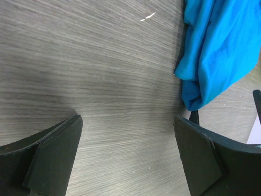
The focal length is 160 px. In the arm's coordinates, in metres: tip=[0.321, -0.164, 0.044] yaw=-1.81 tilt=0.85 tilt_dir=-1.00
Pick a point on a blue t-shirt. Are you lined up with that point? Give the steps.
Blue t-shirt: pixel (216, 53)
Spot straight below the gripper: (109, 108)
Offset right in the picture: about 0.151 m
Offset up in the picture: about 0.056 m
Picture right, in the arm's axes = (cos(yaw), sin(yaw)) = (cos(-1.81), sin(-1.81)) = (-0.237, -0.972)
Picture up, in the arm's axes = (-sin(yaw), cos(yaw)) = (0.972, -0.237)
Move = offset right * picture right + offset up * picture up = 0.151 * (-0.237, -0.972) + 0.056 * (0.972, -0.237) = (0.019, -0.160) m
Target = tip + move = (0.321, -0.164) + (0.019, -0.160) = (0.340, -0.324) m
Length of the move = sqrt(0.019^2 + (-0.160)^2) = 0.161 m
Lined up (within 0.02 m)? 0.161 >= 0.02, so no
